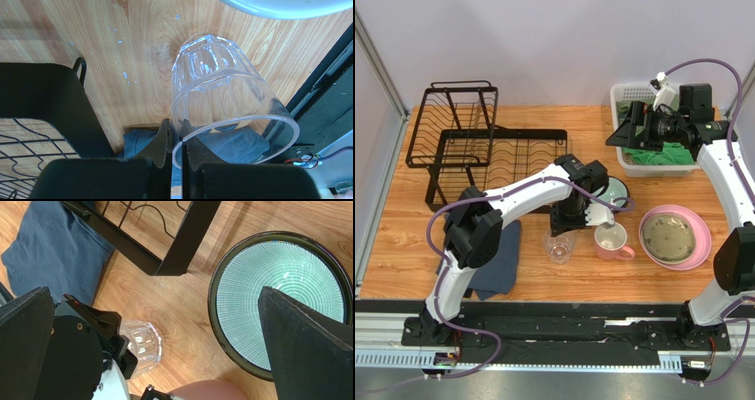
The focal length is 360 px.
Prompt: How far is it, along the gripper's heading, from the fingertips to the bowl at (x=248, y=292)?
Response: Around 10.4 cm.

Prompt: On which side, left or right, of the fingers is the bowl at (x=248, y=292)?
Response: Right.

